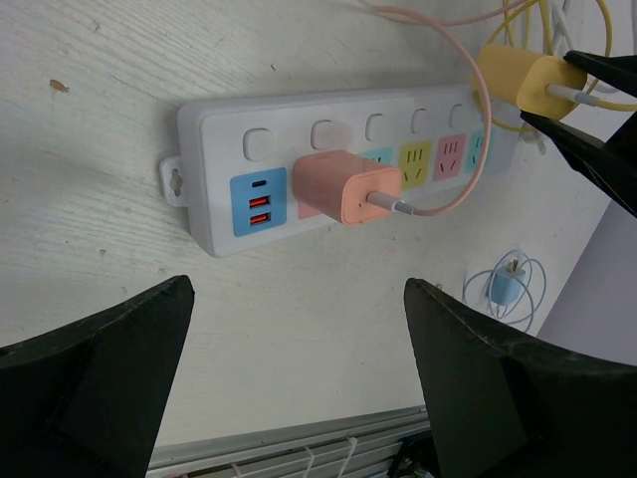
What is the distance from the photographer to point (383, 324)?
1.303ft

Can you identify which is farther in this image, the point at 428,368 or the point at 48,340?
the point at 428,368

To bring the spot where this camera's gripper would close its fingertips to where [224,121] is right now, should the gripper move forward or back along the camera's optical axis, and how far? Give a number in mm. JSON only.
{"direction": "forward", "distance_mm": 33}

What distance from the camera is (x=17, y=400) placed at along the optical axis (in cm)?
6.4

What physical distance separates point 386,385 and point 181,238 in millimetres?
328

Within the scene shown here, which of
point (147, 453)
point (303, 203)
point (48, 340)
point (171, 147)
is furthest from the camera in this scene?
point (303, 203)

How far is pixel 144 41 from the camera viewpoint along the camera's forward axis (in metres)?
0.18

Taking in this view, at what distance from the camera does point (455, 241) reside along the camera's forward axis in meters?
0.42

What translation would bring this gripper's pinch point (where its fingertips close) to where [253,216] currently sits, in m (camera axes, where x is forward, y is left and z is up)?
(0.064, 0.026, 0.031)

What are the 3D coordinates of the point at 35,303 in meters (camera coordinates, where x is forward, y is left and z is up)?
(0.191, 0.136, -0.030)

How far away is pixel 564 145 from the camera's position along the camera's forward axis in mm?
212

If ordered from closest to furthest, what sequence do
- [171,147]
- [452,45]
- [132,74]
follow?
[132,74], [171,147], [452,45]

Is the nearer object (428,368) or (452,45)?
(428,368)

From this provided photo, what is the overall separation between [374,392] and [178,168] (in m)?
0.35

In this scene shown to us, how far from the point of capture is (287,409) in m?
0.35

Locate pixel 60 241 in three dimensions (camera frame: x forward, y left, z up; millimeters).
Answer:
(187, 121, 1)

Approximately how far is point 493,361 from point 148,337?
0.297 ft

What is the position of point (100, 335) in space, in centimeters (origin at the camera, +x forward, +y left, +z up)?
(8.9, 4.8, -2.1)

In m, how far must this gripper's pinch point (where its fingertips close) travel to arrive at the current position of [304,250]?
0.14

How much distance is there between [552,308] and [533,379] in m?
0.86

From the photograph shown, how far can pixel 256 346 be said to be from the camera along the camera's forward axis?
0.976 ft

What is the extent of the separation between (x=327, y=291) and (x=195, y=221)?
147 mm

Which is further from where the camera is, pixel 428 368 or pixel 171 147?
pixel 171 147

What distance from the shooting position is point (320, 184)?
0.653 ft

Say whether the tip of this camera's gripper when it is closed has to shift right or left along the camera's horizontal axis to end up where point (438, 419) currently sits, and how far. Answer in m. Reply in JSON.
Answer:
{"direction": "right", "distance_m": 0.042}

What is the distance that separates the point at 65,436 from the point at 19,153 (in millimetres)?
140

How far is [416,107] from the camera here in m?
0.26
